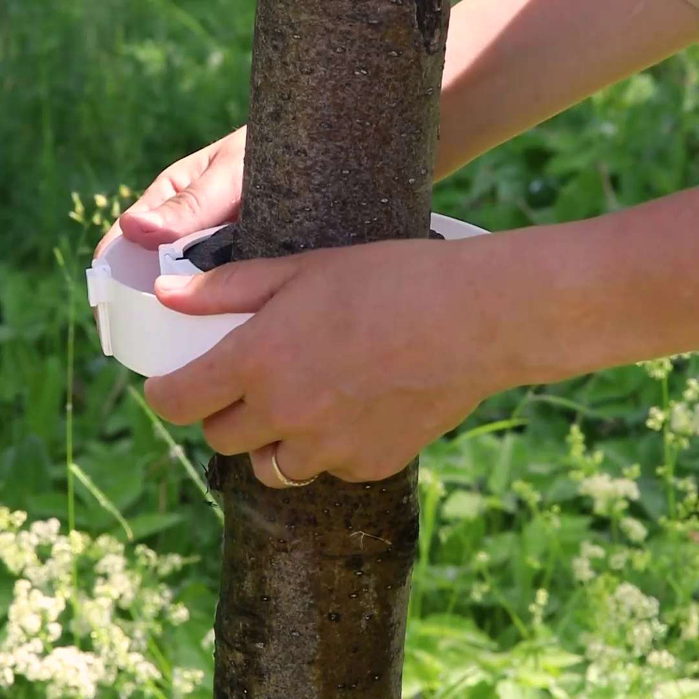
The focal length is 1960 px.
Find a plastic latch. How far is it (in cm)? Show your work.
Pixel: (101, 300)
Edges: (96, 260), (106, 356)
Size in the image = √((106 − 96)² + (356 − 260)²) = 97 px
Physical size ≈ 3.9 cm
Distance from the camera = focal length × physical size / size in the image = 1960 × 3.9 / 97 = 78.8 cm
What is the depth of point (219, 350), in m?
0.747
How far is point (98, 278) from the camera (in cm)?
79.3
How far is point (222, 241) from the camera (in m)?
0.848
